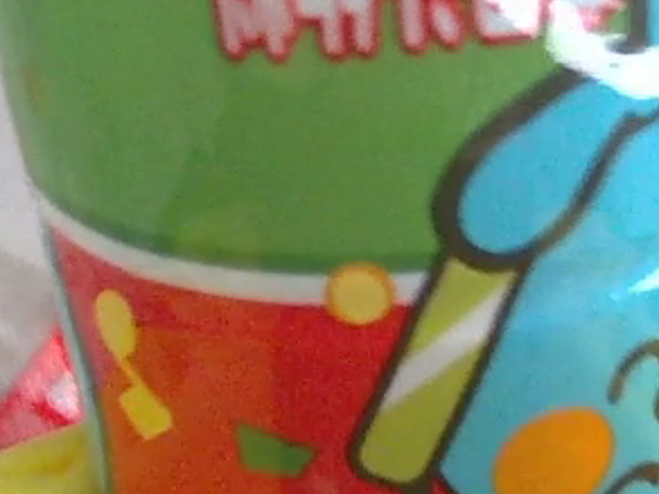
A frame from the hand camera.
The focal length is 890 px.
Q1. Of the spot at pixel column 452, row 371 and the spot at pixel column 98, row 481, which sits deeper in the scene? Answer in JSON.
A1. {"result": "spot at pixel column 98, row 481"}

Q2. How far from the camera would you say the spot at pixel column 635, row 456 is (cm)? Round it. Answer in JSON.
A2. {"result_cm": 6}

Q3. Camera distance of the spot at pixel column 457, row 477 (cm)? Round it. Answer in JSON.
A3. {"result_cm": 6}

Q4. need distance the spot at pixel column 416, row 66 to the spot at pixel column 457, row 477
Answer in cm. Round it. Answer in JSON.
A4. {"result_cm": 3}

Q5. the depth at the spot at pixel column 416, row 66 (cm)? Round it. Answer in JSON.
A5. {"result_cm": 5}

